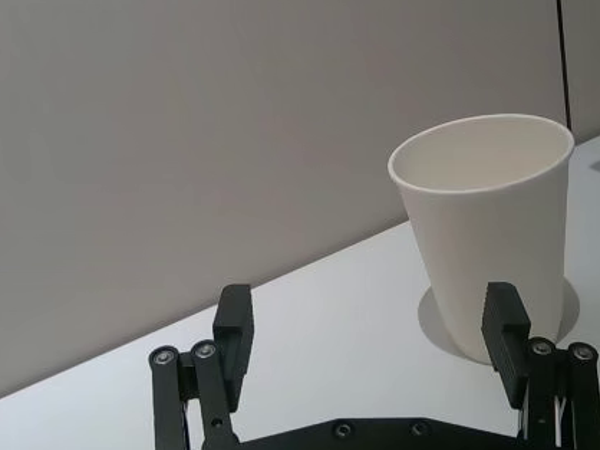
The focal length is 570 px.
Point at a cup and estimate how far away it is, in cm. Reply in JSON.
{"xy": [487, 212], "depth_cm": 24.5}
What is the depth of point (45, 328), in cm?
37.6
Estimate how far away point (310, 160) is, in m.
0.414
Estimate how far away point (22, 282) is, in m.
0.360
